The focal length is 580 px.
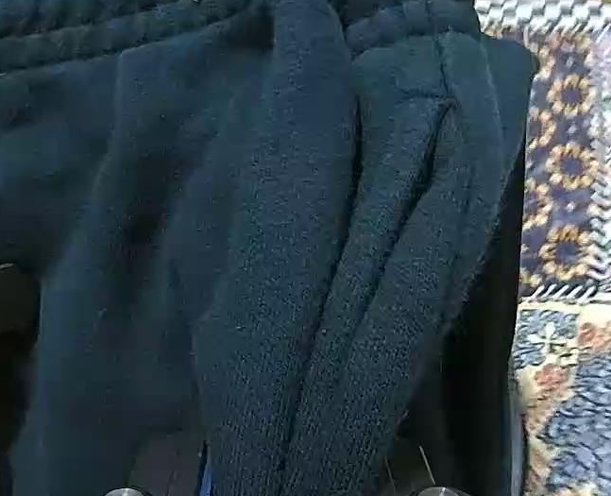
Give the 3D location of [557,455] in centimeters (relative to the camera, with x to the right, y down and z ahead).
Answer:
(12.4, 10.0, 25.3)

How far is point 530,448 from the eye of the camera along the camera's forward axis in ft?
0.890

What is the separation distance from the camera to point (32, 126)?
0.511 ft

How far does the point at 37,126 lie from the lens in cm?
15.6

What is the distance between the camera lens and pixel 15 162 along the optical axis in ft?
0.510

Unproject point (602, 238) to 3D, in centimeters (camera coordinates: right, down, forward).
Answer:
(22.5, -0.7, 40.2)

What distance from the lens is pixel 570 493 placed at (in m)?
0.227

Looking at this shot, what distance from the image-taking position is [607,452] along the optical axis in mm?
235

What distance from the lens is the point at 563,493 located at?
0.230 metres

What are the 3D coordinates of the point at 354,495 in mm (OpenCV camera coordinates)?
(8, 38, 84)

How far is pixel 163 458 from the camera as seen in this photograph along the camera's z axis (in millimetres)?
92

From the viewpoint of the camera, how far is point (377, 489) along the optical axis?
8.6cm
